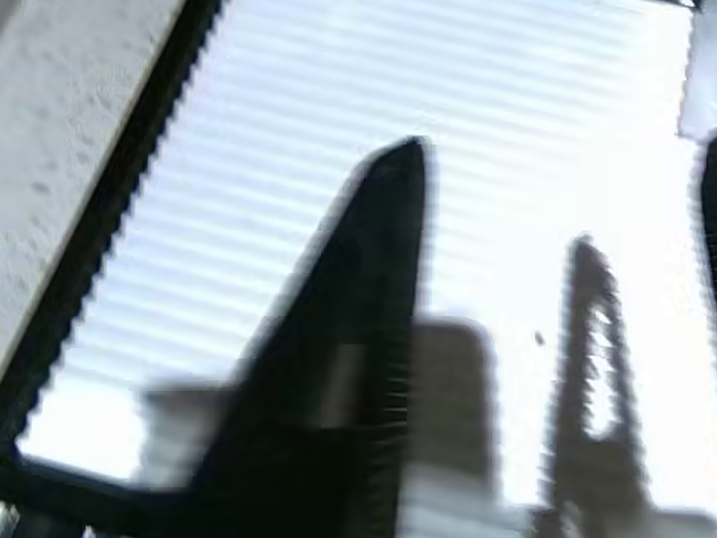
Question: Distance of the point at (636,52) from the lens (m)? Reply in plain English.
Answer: 0.214 m or so.

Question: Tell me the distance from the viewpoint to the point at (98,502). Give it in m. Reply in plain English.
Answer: About 0.180 m from the camera.

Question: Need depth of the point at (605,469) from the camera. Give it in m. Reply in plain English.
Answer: I'd say 0.175 m.

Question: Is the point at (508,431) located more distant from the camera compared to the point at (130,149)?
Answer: nope

